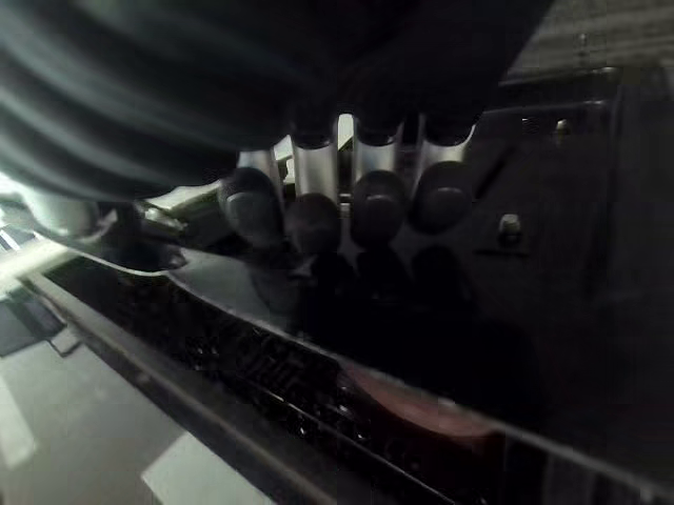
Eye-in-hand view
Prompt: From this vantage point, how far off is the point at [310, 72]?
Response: about 6.2 cm

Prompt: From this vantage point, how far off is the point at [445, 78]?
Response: about 7.2 cm

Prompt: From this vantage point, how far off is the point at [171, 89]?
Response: about 5.5 cm

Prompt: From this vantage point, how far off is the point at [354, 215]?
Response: about 8.6 cm

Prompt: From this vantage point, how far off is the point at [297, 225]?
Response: about 8.7 cm

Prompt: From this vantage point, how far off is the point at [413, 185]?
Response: about 12.1 cm

